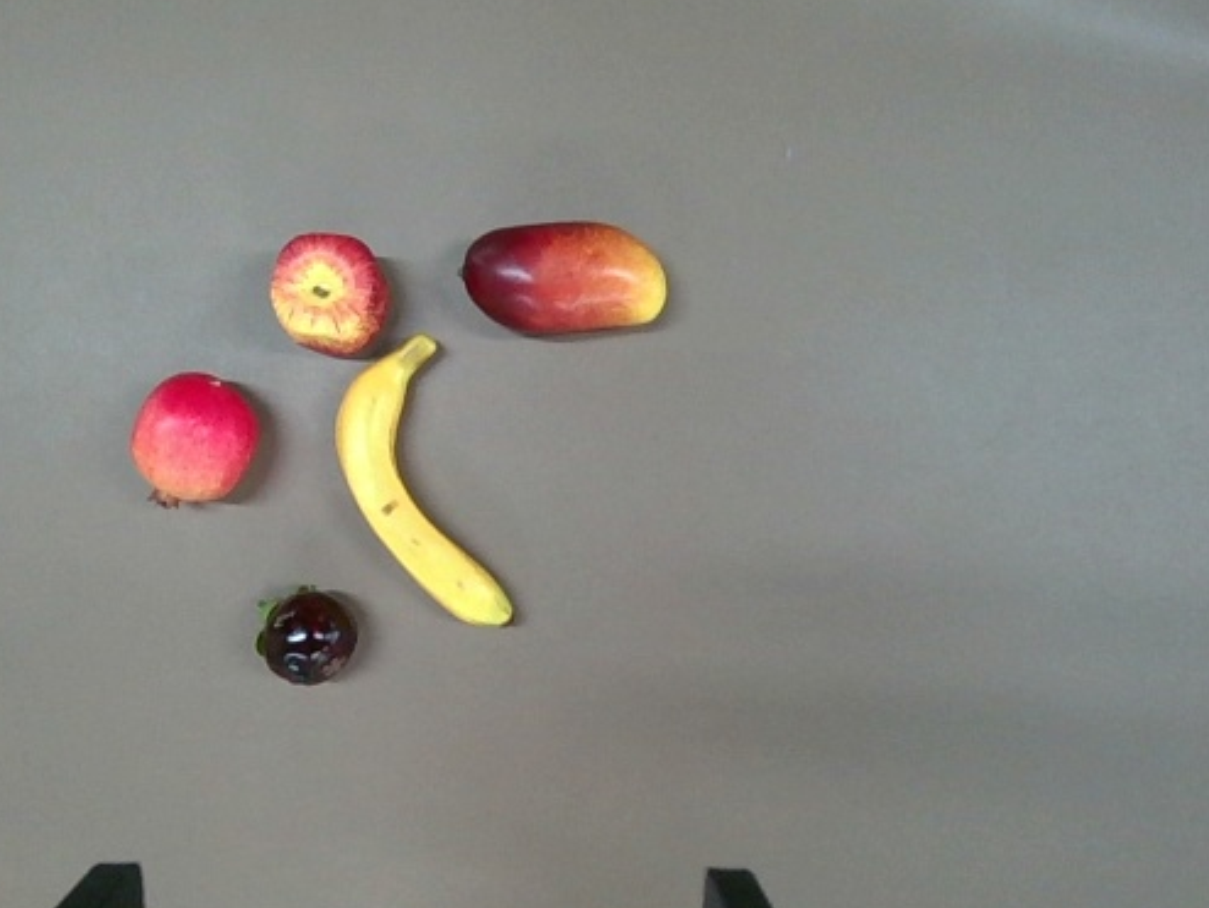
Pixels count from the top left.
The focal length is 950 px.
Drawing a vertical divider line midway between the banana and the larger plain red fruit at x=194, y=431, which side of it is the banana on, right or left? Right
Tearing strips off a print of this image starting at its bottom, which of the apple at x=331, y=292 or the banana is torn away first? The banana
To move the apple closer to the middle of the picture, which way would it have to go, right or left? Right
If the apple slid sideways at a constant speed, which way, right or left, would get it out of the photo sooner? Left
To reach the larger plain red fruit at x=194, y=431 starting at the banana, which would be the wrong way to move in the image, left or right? Right
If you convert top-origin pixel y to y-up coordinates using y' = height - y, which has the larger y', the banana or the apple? The apple
